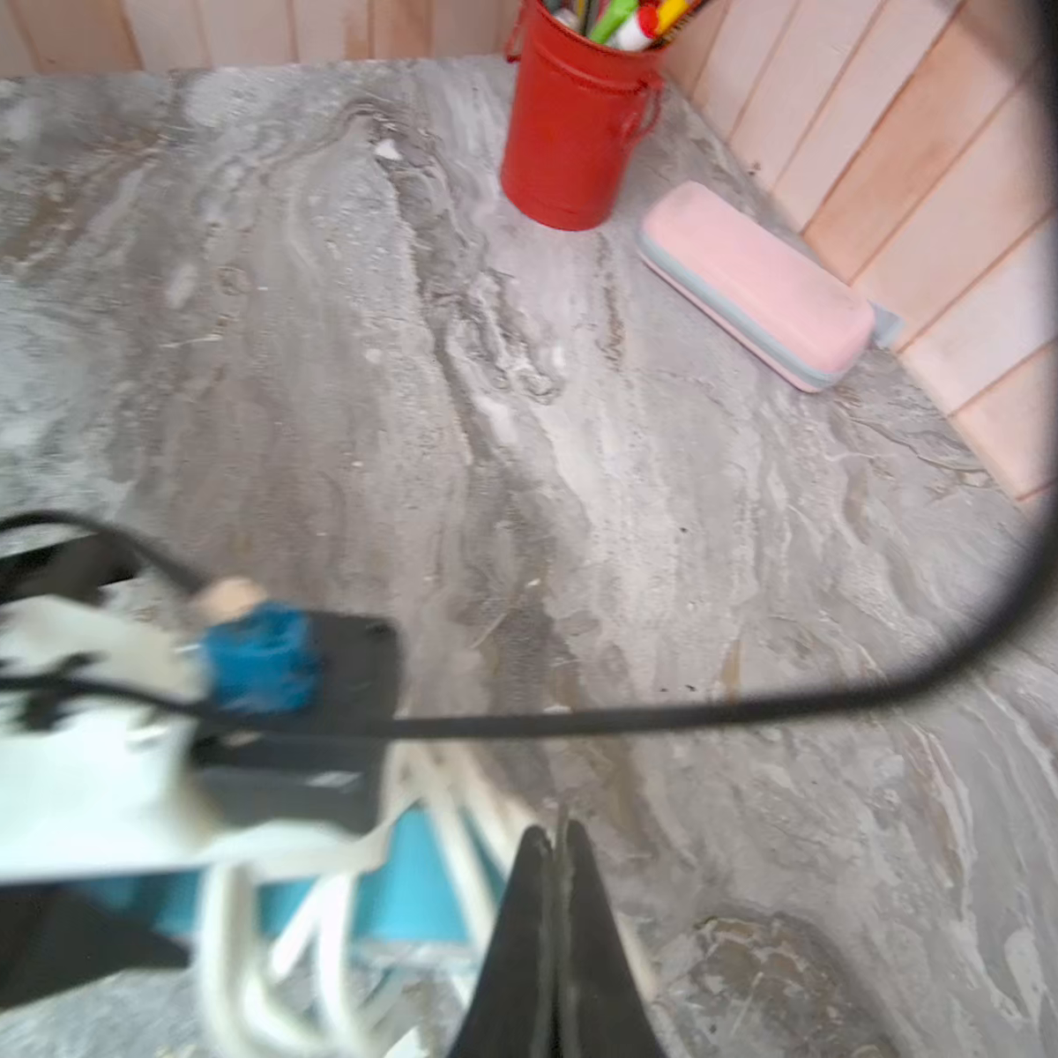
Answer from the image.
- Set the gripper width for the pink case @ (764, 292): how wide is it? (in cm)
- I'd say 7.2 cm.
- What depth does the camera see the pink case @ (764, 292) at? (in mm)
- It's about 397 mm away.
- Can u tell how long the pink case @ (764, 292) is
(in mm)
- It comes to about 168 mm.
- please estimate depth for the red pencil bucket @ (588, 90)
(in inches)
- Its depth is about 14.1 in.
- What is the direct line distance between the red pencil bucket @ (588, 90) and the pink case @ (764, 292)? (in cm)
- About 16.1 cm apart.
